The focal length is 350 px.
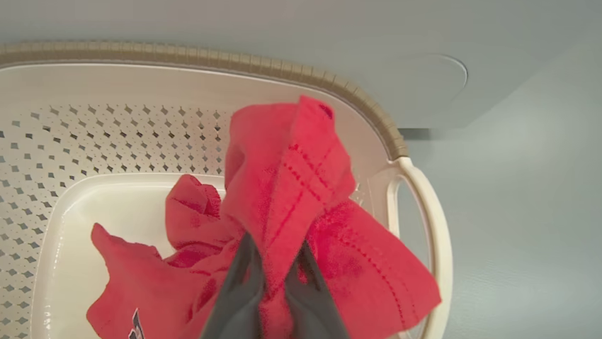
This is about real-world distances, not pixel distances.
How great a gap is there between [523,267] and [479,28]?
0.293m

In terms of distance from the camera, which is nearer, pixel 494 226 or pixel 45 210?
pixel 45 210

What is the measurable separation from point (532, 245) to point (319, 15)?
364 mm

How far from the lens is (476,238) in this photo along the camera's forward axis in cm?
37.2

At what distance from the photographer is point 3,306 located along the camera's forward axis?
0.664 feet

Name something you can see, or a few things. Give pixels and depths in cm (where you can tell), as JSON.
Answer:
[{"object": "red clothes", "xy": [298, 175]}, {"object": "basket", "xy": [98, 57], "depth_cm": 17.7}]

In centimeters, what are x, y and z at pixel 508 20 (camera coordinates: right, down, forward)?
(11.0, -7.9, 19.7)

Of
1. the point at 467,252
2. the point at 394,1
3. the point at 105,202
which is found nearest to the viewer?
the point at 394,1

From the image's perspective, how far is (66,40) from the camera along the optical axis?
0.176 metres

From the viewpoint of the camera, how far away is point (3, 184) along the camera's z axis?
0.219 metres

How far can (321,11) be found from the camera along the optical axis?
0.183 metres

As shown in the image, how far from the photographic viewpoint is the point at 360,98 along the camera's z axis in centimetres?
19.2

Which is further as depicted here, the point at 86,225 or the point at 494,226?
the point at 494,226

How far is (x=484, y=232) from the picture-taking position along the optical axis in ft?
1.242

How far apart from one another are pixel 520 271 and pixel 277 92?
343 millimetres

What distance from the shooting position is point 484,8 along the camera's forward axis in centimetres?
18.8

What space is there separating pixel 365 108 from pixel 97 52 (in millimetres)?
144

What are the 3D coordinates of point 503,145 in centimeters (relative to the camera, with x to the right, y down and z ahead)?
(23.6, -2.8, 42.6)
